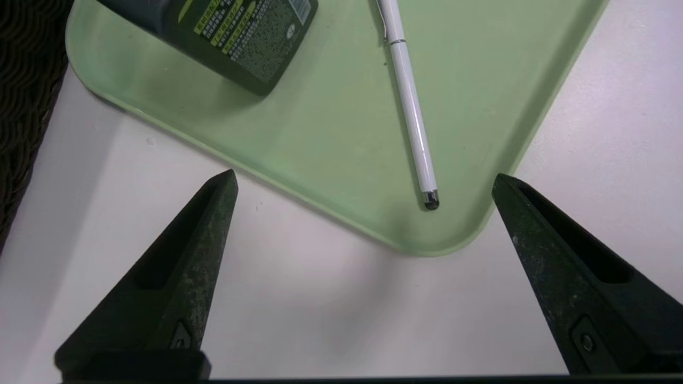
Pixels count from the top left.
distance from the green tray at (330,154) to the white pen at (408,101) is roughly fifty-two millimetres
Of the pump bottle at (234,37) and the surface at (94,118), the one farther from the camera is the surface at (94,118).
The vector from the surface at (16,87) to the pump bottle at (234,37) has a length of one hundred forty-six millimetres.
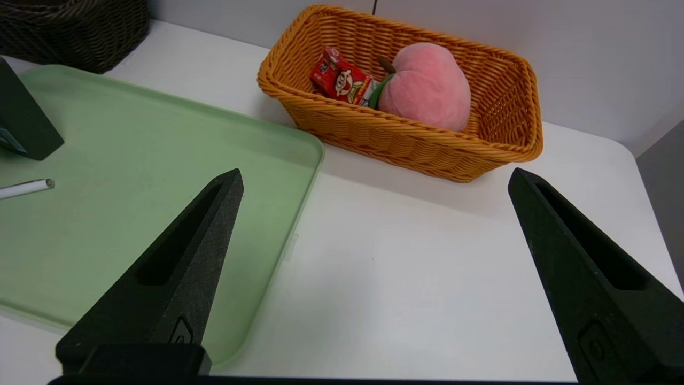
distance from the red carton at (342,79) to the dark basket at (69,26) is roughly two hundred ninety-seven millimetres
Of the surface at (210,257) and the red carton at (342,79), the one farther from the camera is the red carton at (342,79).
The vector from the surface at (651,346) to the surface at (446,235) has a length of three hundred six millimetres.
